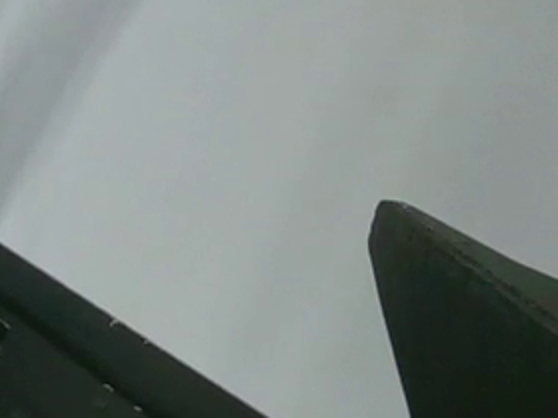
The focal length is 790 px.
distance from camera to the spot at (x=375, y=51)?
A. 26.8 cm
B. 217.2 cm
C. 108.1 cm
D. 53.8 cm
D. 53.8 cm
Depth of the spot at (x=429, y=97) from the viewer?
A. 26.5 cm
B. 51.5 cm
B. 51.5 cm
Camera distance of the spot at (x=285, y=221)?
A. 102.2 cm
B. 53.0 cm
B. 53.0 cm
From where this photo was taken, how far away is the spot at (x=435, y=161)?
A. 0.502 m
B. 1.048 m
A. 0.502 m
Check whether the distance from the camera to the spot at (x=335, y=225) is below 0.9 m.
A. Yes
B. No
A. Yes
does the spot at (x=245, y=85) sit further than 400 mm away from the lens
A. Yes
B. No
A. Yes
